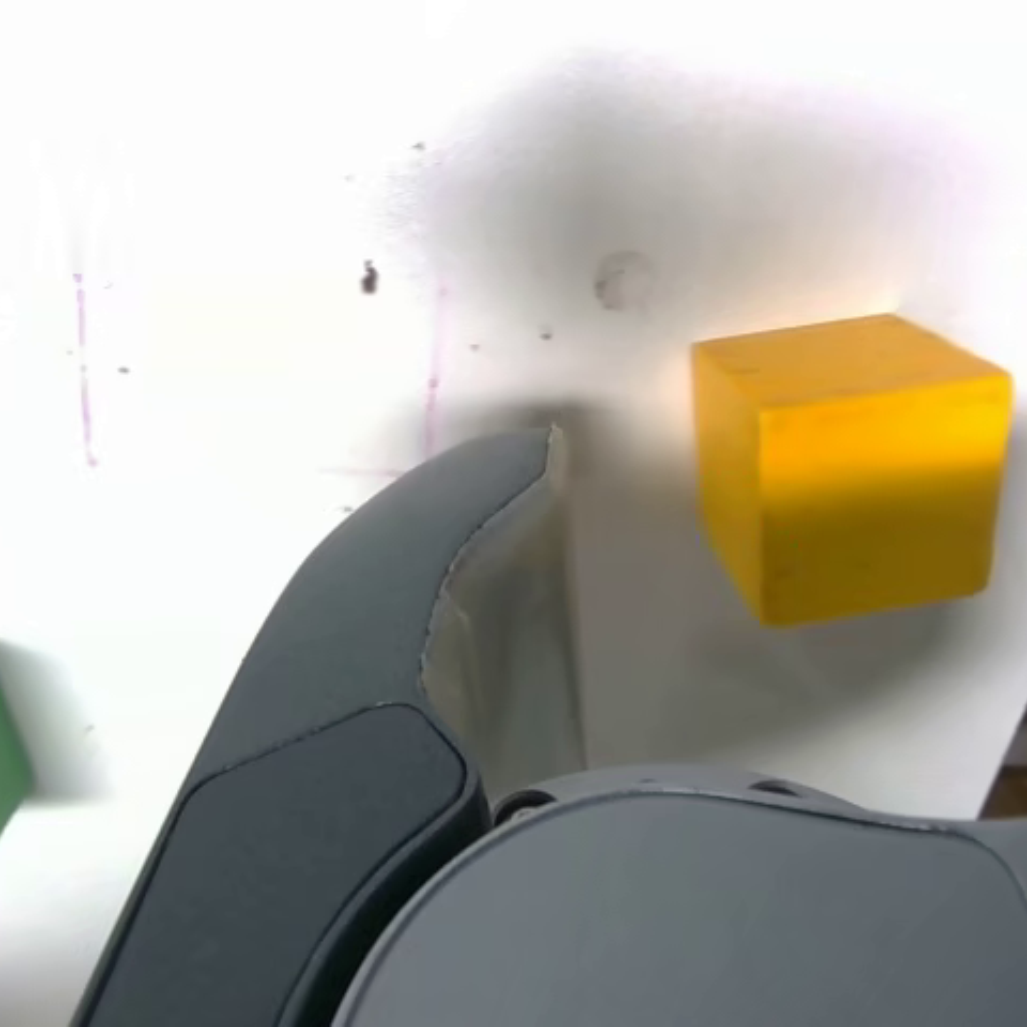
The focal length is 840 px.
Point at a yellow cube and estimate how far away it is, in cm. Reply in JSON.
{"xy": [850, 437], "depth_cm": 13.0}
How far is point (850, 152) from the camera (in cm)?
14.7
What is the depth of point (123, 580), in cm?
16.7
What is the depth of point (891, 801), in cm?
22.1
